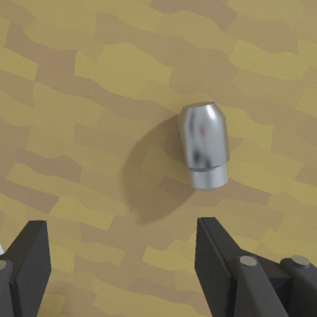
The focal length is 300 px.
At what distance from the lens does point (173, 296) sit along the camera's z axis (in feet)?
0.606

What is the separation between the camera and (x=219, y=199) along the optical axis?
170 mm

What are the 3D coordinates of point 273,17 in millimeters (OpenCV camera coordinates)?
(53, -66, 147)

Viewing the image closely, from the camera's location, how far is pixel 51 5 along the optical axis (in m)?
0.134

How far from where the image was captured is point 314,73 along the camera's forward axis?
0.156m

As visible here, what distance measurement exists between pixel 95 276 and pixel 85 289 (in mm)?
11

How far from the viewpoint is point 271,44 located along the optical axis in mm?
150

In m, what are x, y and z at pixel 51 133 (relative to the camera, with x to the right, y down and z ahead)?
(-0.056, -0.013, 0.150)

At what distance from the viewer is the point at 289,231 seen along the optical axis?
0.588ft

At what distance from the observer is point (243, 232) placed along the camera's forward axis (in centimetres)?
17.7

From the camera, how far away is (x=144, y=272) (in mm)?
178

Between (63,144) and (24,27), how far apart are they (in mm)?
60

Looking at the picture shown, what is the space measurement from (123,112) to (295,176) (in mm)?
98

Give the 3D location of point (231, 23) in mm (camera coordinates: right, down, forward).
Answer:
(33, -63, 145)

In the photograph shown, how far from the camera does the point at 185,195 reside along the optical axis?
0.548ft
